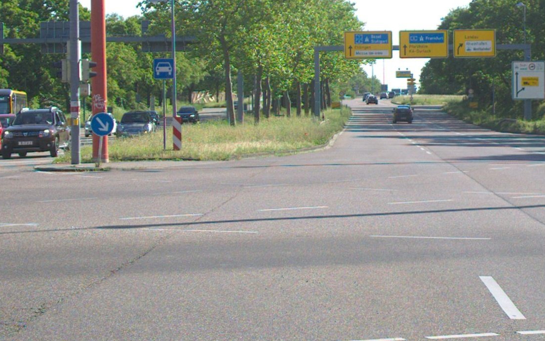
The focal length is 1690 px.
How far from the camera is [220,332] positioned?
1182 cm

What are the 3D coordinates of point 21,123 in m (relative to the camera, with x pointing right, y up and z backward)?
(-8.29, 1.55, -56.21)

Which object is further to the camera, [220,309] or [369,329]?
[220,309]

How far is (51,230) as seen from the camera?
70.2 ft

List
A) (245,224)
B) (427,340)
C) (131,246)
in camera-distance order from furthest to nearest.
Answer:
1. (245,224)
2. (131,246)
3. (427,340)

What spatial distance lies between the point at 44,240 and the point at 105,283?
476cm

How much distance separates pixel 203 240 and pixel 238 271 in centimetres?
363

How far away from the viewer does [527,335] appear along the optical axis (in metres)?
11.7

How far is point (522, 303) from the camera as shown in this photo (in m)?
13.6

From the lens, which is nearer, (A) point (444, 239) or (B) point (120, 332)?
(B) point (120, 332)

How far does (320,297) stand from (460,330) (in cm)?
219

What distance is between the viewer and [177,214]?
80.4 ft

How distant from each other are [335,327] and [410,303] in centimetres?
161

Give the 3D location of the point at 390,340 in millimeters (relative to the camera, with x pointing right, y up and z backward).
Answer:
(812, -1156, -11622)

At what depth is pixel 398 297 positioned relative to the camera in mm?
13985

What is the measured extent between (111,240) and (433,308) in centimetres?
723

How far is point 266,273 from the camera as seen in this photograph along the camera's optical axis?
52.3 feet

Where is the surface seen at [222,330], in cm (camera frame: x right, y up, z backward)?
(-35, -112, -1198)

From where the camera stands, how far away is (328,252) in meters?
18.2

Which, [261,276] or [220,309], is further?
[261,276]

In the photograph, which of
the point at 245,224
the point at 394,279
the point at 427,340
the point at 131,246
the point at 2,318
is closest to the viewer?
the point at 427,340

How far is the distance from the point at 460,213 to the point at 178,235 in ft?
19.4

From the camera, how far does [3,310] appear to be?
43.4 ft
